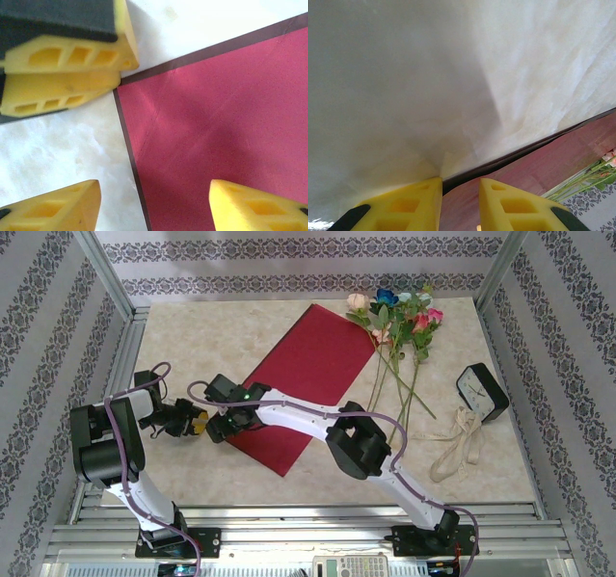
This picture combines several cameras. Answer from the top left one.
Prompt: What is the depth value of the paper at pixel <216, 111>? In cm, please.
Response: approx. 11cm

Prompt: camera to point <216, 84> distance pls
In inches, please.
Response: approx. 4in

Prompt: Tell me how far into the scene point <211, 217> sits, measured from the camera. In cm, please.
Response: approx. 11cm

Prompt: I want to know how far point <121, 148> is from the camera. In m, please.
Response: approx. 0.12m

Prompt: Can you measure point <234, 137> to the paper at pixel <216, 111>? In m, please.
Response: approx. 0.02m

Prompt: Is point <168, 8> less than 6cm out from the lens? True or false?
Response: false

